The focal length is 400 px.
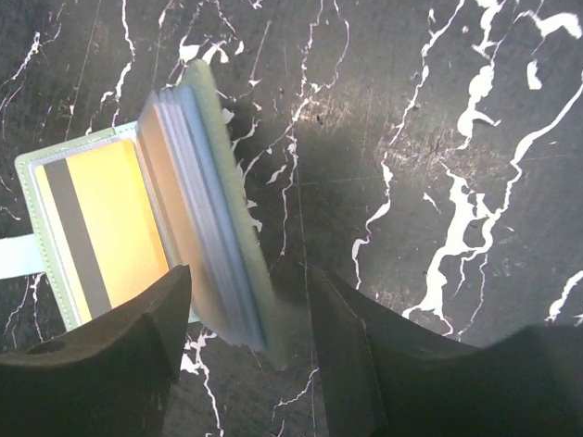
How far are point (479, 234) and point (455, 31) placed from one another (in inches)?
3.41

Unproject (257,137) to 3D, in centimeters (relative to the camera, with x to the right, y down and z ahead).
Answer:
(-1.6, -3.7, 18.6)

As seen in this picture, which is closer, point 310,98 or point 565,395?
point 565,395

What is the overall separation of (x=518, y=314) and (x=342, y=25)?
0.150 metres

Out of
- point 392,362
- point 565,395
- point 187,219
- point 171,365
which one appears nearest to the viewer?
point 565,395

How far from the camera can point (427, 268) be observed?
0.621 feet

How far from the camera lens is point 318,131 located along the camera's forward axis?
18.3 centimetres

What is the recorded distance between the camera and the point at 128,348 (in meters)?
0.081

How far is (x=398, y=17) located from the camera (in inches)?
6.78

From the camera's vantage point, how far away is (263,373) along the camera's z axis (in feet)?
0.675

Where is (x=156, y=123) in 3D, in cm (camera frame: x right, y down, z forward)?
(-5.2, -3.6, 14.9)

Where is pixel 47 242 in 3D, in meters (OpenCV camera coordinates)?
(-0.111, 0.011, 0.173)

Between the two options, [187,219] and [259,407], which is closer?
[187,219]

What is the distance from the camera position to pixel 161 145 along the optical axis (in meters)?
0.150

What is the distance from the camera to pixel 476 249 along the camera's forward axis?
0.610ft

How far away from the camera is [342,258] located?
192 millimetres

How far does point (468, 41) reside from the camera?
0.172 metres

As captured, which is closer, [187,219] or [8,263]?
[187,219]

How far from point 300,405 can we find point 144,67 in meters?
0.186

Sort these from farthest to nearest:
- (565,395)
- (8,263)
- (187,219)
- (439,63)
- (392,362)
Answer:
(8,263) > (439,63) > (187,219) > (392,362) > (565,395)

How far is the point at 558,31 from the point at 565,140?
1.70 inches

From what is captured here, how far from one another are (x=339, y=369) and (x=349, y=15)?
0.472 feet

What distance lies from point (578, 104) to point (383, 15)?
0.087 m
